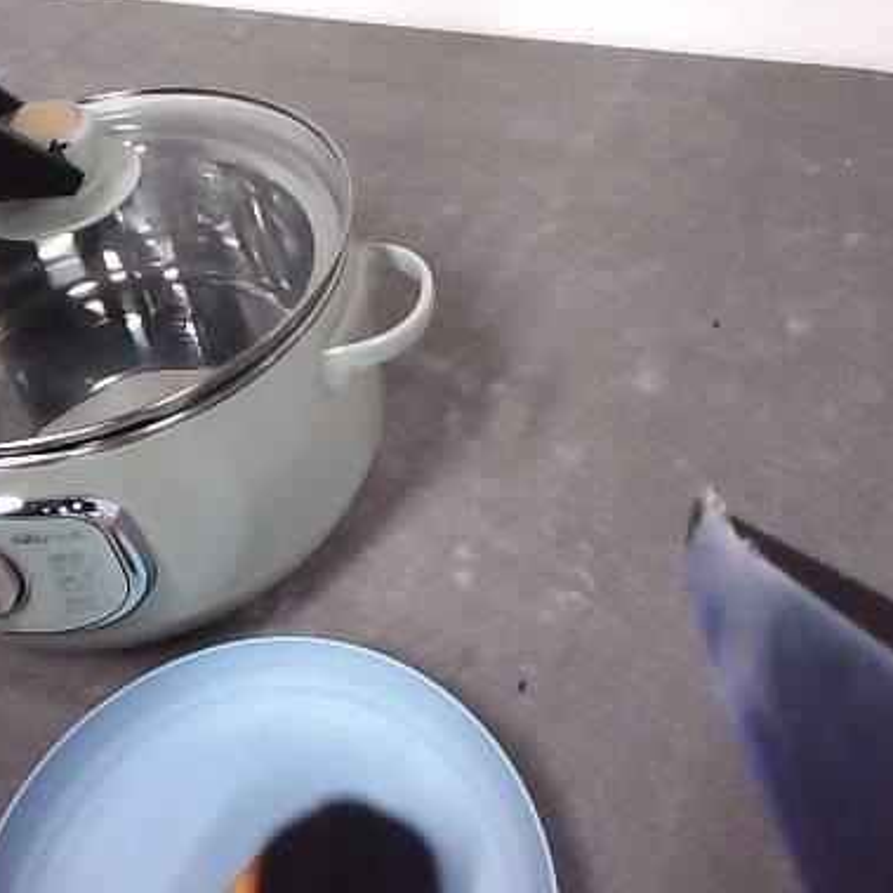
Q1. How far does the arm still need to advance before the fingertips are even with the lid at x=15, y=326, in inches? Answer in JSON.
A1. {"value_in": 14.3}

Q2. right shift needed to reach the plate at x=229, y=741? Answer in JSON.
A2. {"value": false}

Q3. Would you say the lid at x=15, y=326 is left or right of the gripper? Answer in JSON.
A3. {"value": "left"}

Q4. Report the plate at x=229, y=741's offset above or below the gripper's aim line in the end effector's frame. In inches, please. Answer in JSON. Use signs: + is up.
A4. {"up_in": -9.0}

